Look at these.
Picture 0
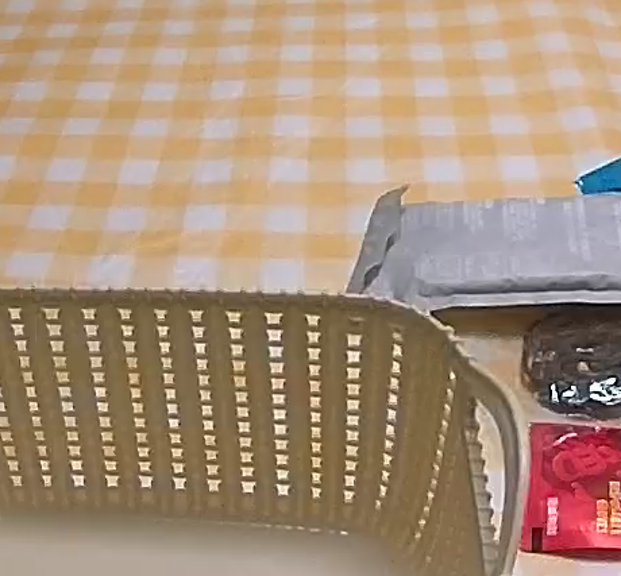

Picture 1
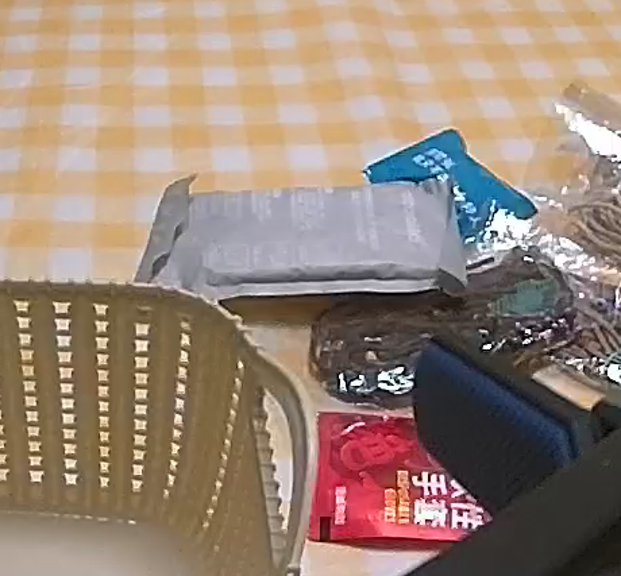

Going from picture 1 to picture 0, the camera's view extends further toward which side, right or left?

left

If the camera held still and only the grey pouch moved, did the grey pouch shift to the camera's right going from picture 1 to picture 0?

yes

